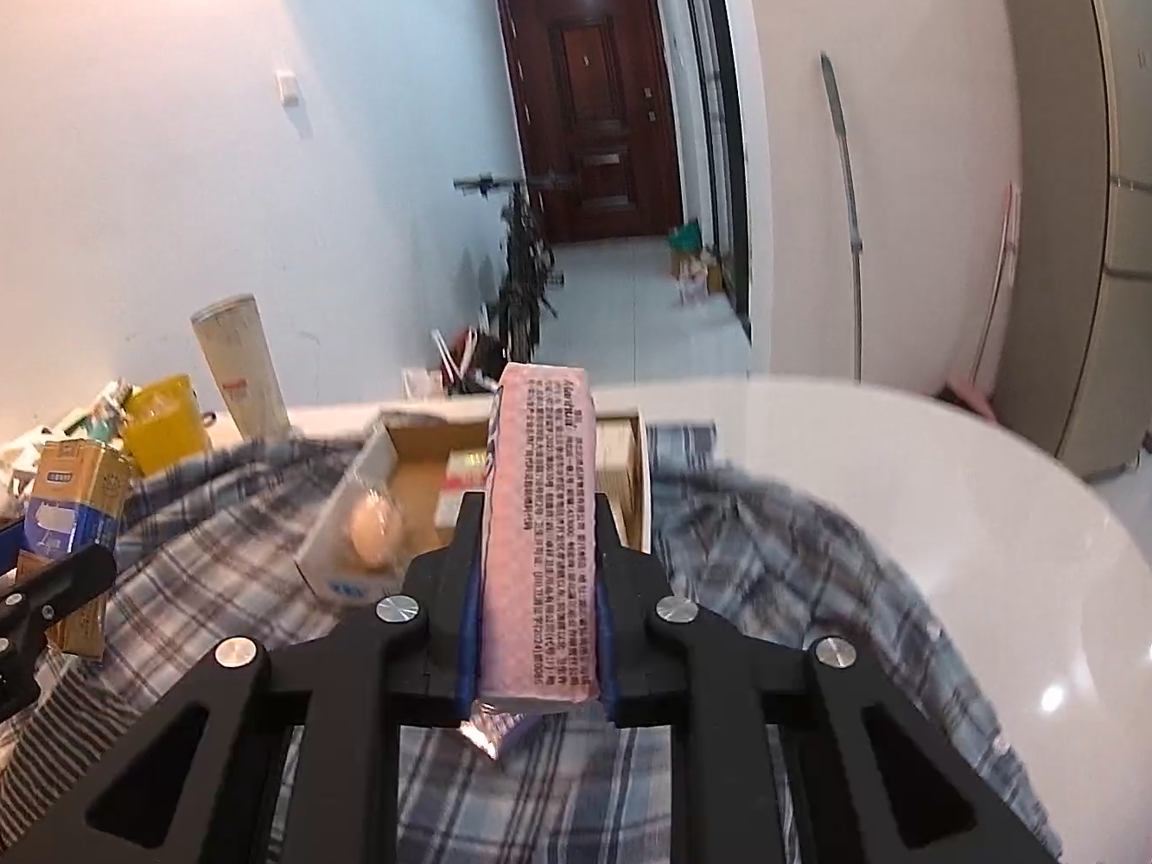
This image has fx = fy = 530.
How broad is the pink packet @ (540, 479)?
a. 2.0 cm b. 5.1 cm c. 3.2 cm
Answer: a
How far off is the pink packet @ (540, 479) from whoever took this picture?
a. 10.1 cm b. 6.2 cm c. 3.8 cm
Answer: a
